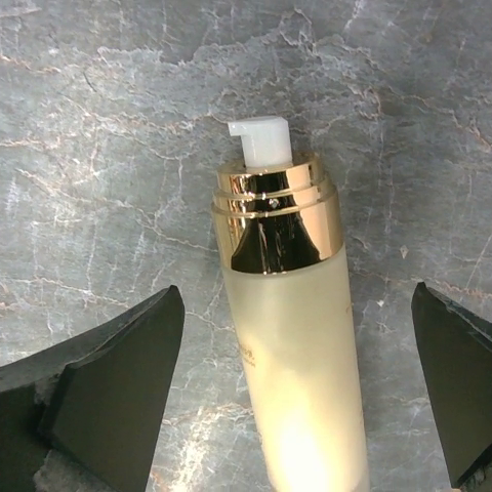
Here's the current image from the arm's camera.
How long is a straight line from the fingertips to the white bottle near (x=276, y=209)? ~32 millimeters.
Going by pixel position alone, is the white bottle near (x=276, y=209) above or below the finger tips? Above.
